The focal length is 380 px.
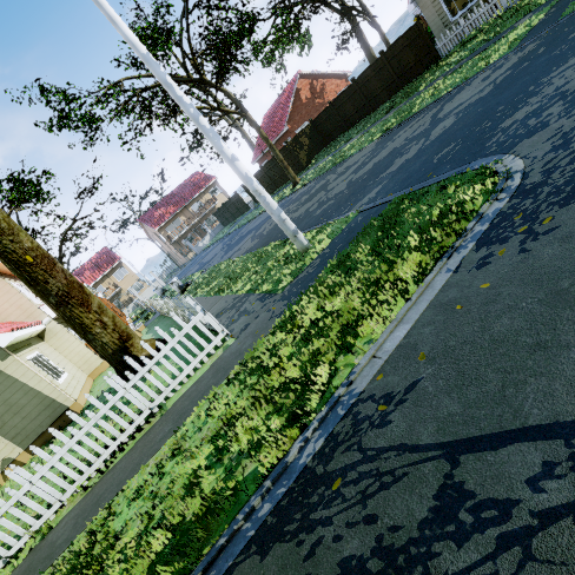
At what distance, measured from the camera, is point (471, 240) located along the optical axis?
4.09 metres

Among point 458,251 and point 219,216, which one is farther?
point 219,216

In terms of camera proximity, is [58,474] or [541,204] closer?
[541,204]

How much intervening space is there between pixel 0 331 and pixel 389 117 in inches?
700

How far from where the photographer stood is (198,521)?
3529 millimetres

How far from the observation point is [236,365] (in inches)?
236

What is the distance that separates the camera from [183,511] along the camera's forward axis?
12.4ft

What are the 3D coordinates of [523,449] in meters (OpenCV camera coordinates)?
(1.30, 0.89, 1.94)

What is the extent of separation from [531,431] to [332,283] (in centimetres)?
402

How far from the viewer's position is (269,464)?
3.45 meters

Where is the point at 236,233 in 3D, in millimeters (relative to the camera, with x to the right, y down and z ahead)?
(-4126, -4313, 31860)

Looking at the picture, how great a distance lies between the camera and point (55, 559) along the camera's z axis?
16.0ft

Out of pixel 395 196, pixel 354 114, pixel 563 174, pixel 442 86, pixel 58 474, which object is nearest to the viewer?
pixel 563 174

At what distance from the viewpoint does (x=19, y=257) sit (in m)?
9.96

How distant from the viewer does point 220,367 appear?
6643mm

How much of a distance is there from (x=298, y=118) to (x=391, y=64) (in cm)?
1868

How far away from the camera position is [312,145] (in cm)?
3125

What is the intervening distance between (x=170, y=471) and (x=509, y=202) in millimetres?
5235

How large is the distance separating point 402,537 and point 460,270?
264 cm

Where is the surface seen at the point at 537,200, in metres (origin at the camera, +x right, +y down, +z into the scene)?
(2.58, -0.88, 3.79)

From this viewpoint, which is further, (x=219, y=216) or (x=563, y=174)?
(x=219, y=216)

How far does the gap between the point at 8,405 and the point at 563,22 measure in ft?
61.8

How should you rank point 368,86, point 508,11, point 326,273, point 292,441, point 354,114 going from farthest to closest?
1. point 354,114
2. point 368,86
3. point 508,11
4. point 326,273
5. point 292,441
